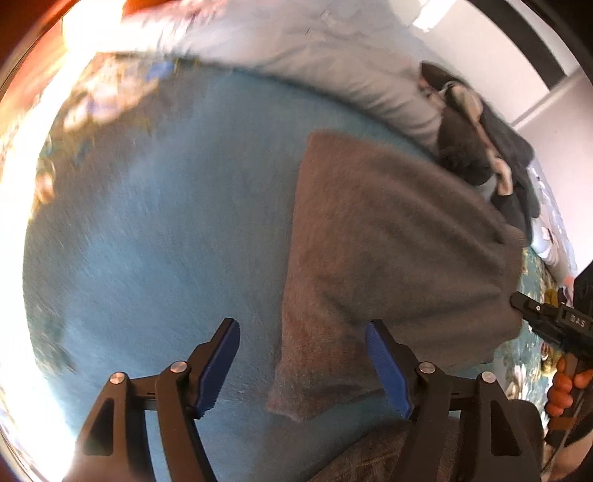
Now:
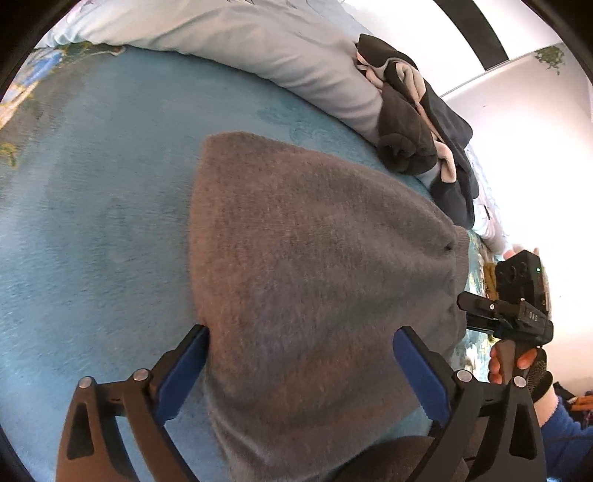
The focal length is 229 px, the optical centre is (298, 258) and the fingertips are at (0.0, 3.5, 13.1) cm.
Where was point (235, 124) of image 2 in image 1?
[329, 130]
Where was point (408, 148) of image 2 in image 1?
[464, 160]
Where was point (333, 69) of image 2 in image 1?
[399, 93]
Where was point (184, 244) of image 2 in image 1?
[290, 208]
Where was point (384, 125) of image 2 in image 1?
[443, 139]
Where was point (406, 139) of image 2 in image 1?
[462, 151]
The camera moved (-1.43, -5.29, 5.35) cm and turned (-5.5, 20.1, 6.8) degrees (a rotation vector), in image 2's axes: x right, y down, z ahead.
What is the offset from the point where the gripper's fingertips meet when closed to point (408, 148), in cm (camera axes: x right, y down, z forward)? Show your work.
In image 1: (464, 160)
Lens distortion: too large to triangulate
Estimated depth ≈ 24.2 cm
Right of the camera ≈ 13.9 cm
Down from the camera ≈ -14.0 cm
Offset = (right, down, depth) - fingertips = (13.9, -14.0, 24.2) - (0.0, 3.5, 13.1) = (13.9, -17.5, 11.1) cm
Between the fingers? no
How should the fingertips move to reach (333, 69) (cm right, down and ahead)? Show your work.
In image 1: (399, 93)
Lens distortion: too large to triangulate
Estimated depth ≈ 19.7 cm
Right of the camera ≈ 4.0 cm
Down from the camera ≈ -22.0 cm
Offset = (right, down, depth) - fingertips = (4.0, -22.0, 19.7) - (0.0, 3.5, 13.1) = (4.0, -25.5, 6.6) cm
Between the fingers? no
